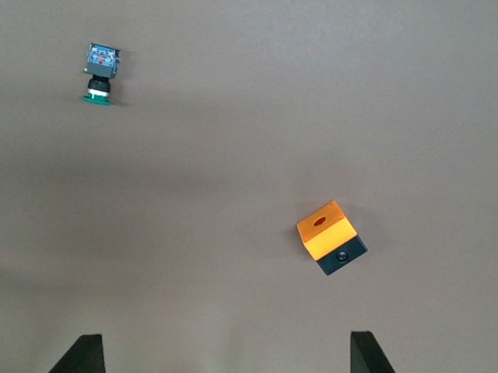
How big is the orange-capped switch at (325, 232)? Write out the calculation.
True size ≈ 9.2 cm
Edges: (313, 213), (346, 263)
Size in the image = √((346 − 313)² + (263 − 213)²) = 60 px
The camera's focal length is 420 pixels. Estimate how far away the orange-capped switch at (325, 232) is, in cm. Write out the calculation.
Depth = focal length × true size ÷ size in the image = 420 × 9.2 ÷ 60 = 64.4 cm
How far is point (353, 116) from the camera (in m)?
0.625
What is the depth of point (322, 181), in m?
0.654
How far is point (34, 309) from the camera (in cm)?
69.9
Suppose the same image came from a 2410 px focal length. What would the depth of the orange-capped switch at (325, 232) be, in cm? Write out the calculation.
Depth = focal length × true size ÷ size in the image = 2410 × 9.2 ÷ 60 = 369.5 cm
